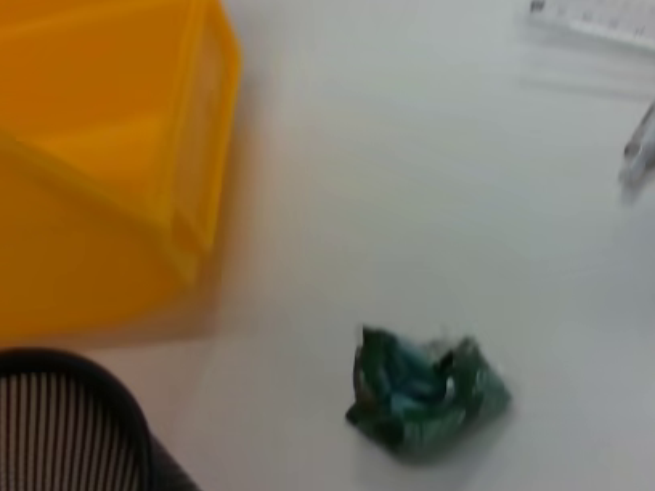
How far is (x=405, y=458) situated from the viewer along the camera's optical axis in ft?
0.948

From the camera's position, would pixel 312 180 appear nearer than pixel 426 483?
No

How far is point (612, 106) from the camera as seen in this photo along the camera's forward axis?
355 millimetres

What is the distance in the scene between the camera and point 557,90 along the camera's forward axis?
1.211 feet

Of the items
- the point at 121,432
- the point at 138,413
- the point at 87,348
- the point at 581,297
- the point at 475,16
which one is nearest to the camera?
the point at 138,413

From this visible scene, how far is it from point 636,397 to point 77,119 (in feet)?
0.868

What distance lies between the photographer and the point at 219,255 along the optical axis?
36.4cm

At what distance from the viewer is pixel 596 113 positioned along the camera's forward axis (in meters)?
0.355

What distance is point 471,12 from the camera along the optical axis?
414mm

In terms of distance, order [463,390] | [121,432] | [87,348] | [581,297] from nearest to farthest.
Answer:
[121,432]
[463,390]
[581,297]
[87,348]

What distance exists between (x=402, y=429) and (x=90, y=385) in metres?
0.097

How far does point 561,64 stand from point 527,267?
0.324 ft

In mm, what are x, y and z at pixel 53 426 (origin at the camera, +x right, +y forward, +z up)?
(-64, 231, -43)

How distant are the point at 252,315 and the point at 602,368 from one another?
0.390 feet

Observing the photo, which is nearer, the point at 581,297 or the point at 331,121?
the point at 581,297

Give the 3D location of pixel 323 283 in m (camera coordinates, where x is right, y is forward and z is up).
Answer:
(-0.001, 0.341, -0.013)

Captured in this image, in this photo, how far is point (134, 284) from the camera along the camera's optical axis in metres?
0.322

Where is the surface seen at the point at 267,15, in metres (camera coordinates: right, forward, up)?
(-0.028, 0.459, 0.109)

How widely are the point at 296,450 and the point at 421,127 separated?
0.461ft

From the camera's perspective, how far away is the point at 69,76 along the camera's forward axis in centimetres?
41.0

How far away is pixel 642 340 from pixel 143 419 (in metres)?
0.161

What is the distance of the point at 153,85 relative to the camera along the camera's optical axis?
41.0 centimetres
